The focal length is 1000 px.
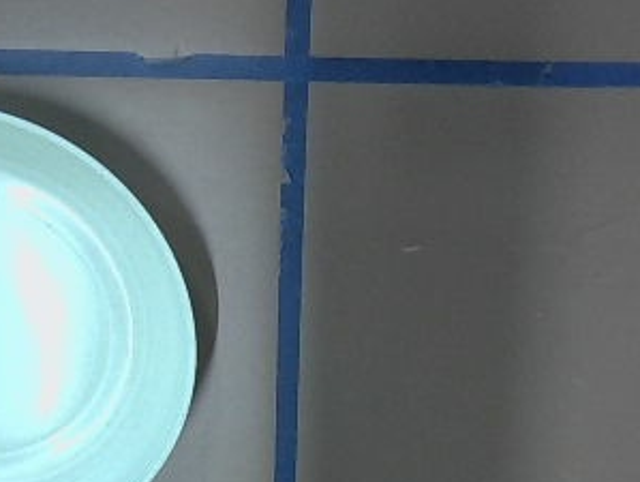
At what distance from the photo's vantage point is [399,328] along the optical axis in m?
0.429

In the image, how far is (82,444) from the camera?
0.428m

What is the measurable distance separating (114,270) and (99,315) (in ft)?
0.072

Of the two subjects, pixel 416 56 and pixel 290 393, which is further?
pixel 290 393

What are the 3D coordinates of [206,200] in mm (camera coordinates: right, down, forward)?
(-47, -17, 414)

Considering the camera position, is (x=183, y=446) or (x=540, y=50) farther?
(x=183, y=446)

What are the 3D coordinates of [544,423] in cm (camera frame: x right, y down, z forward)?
(10.0, 8.1, 44.2)

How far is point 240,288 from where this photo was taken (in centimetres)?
42.3

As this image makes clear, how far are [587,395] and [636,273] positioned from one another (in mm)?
58

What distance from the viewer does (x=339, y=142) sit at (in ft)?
1.343

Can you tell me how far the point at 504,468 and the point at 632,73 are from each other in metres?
0.178

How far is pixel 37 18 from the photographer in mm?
395

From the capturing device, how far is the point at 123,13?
15.57 inches

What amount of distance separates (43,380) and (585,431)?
0.784 feet

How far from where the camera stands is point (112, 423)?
42.5 cm

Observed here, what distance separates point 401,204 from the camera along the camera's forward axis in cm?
41.6

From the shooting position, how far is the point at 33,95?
40.2 centimetres

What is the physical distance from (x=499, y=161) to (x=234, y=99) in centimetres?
11.0

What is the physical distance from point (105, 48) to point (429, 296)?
0.166 metres

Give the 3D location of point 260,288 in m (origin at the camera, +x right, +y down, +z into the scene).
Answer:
(-0.025, 0.020, 0.424)

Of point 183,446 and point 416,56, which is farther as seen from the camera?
point 183,446
